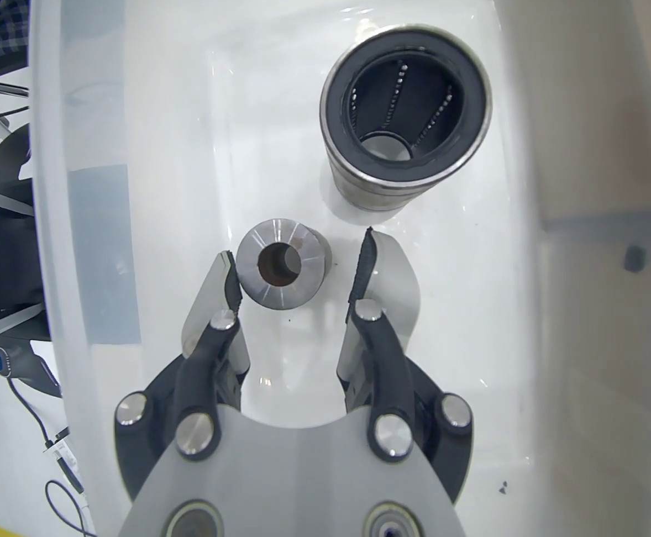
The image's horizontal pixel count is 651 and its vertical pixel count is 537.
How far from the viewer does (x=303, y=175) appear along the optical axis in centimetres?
14.9

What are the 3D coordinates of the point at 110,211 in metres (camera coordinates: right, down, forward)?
(-0.144, -0.037, 0.160)

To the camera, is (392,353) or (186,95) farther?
(186,95)

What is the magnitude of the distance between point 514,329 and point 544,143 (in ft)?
0.32

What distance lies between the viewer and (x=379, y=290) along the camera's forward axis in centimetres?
10.1

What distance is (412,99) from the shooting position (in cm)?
9.7

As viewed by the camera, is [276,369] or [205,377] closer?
[205,377]

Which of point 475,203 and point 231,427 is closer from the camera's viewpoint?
point 231,427

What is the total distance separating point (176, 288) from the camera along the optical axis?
160 millimetres

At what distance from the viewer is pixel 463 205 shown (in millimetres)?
142

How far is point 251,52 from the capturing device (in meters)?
0.14

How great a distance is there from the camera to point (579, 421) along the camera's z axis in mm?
131

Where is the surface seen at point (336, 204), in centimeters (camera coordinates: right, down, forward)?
(0.5, -3.6, 14.9)

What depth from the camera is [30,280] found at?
17.00 inches

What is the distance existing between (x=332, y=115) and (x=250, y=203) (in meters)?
0.09

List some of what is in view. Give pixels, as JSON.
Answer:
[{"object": "round bore", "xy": [282, 270]}]

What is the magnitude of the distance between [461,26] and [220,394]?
0.20 meters

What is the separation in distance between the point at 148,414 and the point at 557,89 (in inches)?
8.36
